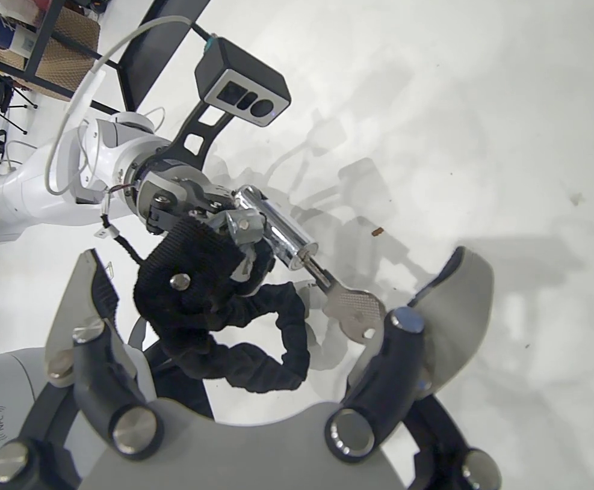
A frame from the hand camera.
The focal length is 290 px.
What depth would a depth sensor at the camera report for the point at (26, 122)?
about 3173 mm
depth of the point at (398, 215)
about 268 mm
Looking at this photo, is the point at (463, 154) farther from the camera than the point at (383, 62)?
nope
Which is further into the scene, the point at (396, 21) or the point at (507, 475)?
the point at (396, 21)
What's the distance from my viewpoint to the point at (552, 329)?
about 210 mm
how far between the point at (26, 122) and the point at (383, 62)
about 4916 mm
